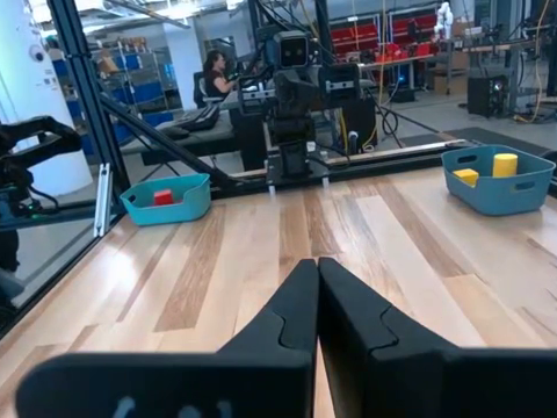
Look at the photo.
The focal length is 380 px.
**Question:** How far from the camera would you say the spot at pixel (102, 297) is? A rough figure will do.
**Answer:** About 0.47 metres.

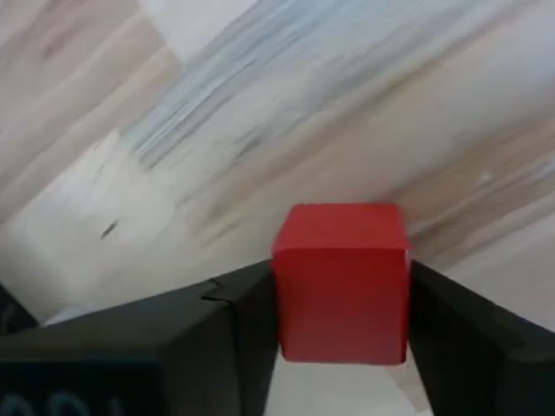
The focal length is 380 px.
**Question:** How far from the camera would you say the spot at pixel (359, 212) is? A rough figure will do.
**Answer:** About 0.10 metres.

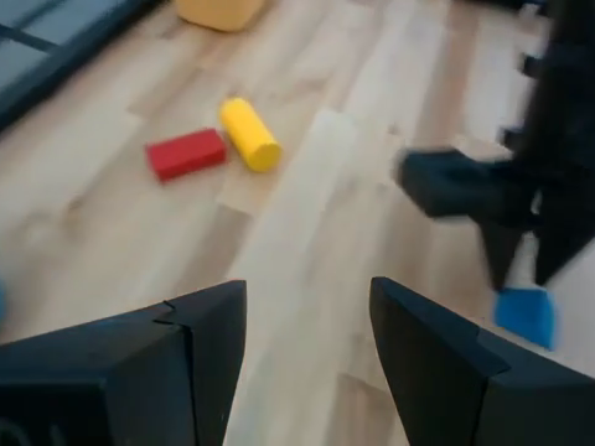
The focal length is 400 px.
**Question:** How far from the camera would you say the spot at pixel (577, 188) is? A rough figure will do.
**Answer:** About 0.21 metres.

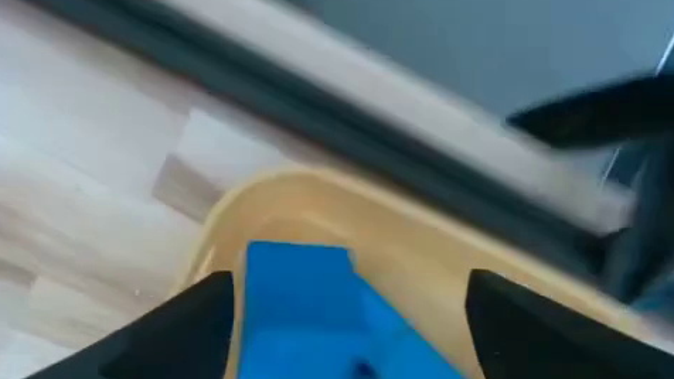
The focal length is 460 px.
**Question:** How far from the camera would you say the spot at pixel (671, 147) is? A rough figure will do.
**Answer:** About 0.19 metres.

